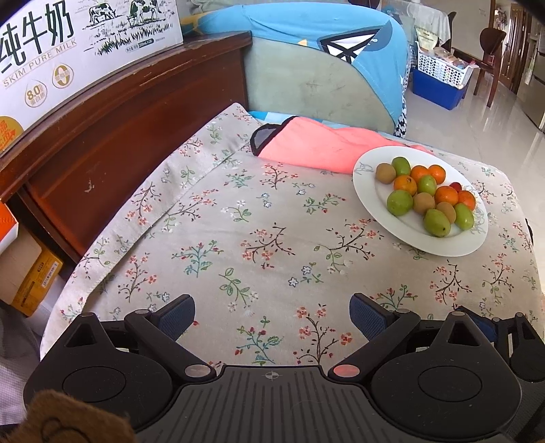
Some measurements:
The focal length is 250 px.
proximity winner the spot at [440, 335] vs the spot at [166, 130]	the spot at [440, 335]
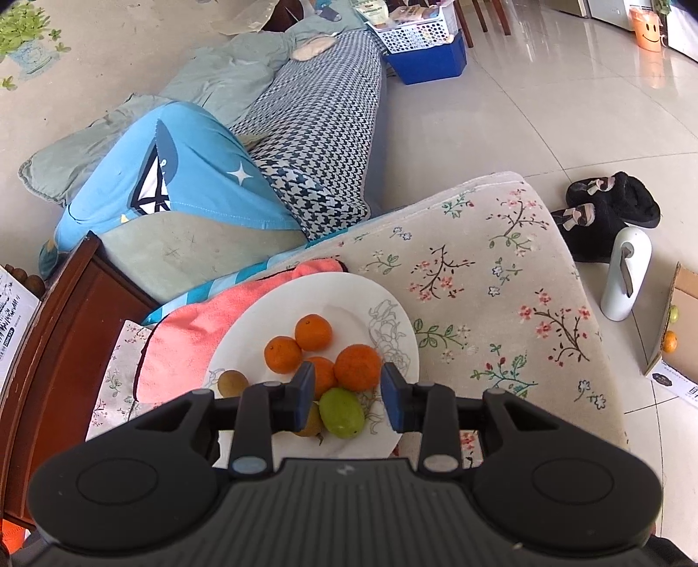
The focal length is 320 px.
proximity winner the spot at [216, 86] vs the spot at [274, 362]	the spot at [274, 362]
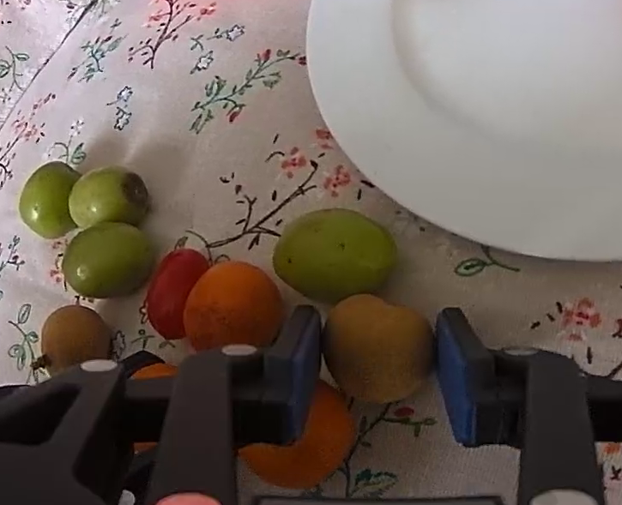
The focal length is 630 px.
proximity winner the spot at [165, 407] vs the spot at [283, 223]	the spot at [165, 407]
